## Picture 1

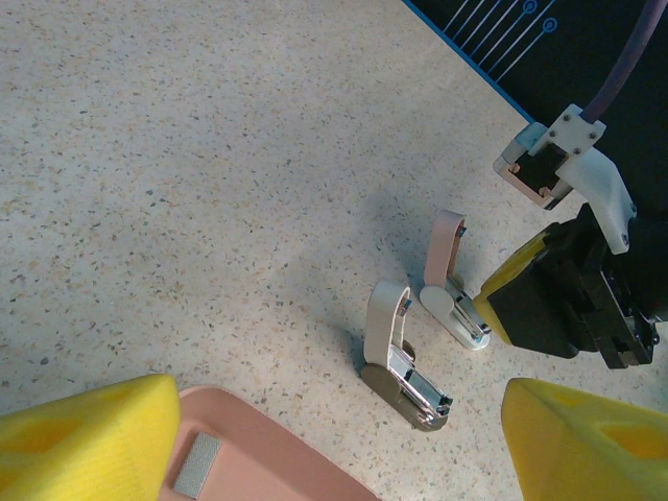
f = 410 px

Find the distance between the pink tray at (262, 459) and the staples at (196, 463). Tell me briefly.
Estimated: 3.1 cm.
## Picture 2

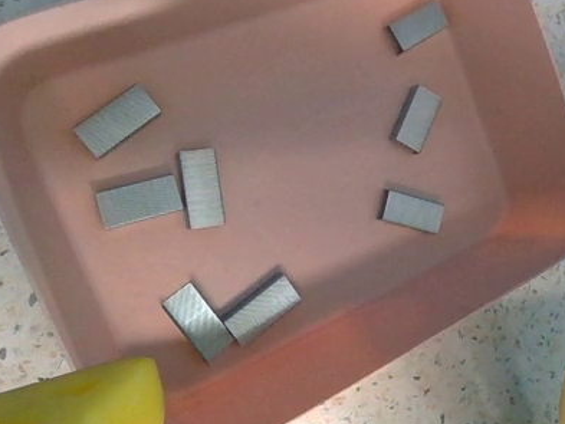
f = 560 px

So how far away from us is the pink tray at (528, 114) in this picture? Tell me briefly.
20.7 cm or so.
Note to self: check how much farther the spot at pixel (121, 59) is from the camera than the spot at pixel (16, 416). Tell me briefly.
My estimate is 11.6 cm.
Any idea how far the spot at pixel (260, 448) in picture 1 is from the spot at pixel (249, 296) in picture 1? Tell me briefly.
I get 8.7 cm.
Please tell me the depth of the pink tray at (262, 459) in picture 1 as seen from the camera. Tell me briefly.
The camera is 19.8 cm from the pink tray at (262, 459) in picture 1.
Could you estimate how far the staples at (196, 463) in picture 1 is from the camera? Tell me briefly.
Looks like 18.7 cm.
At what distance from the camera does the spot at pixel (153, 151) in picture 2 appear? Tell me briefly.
19.6 cm or so.
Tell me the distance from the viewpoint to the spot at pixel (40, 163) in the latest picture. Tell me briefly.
Maybe 18.6 cm.
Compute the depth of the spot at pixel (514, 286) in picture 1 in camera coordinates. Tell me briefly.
Approximately 23.4 cm.
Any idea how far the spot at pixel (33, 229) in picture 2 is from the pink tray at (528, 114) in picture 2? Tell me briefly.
Around 17.4 cm.
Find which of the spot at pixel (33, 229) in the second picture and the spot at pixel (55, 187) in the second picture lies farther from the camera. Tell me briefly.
The spot at pixel (55, 187) in the second picture is the farther one.
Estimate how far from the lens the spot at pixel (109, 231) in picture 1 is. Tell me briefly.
22.7 cm from the camera.
